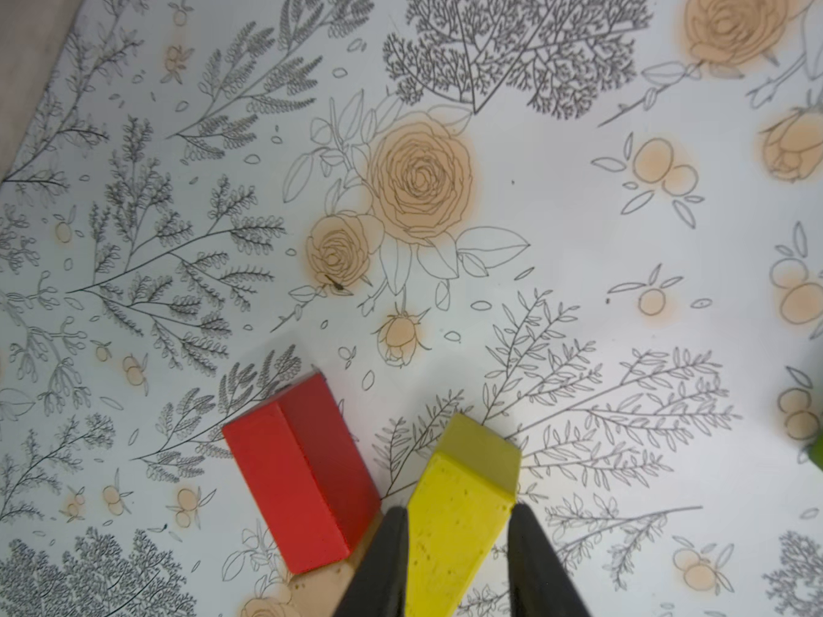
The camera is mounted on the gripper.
- whats the distance to the red block located at (293,447) from the gripper fingers
In cm, please.
- roughly 7.4 centimetres
- if the hand moves 1.6 centimetres straight ahead, does it still fall short of the yellow block located at (468,485)
- yes
